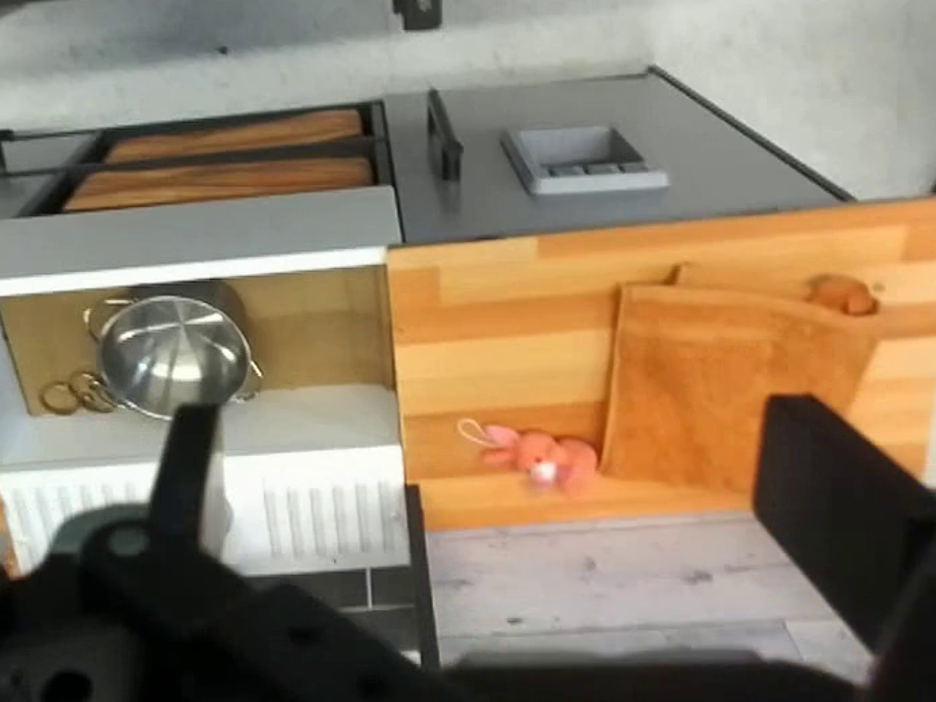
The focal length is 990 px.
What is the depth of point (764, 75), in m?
1.225
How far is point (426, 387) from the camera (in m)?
0.746
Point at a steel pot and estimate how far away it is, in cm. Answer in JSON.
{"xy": [175, 361], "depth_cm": 80.6}
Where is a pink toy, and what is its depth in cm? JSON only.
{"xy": [559, 459], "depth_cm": 73.6}
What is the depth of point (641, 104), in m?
1.068
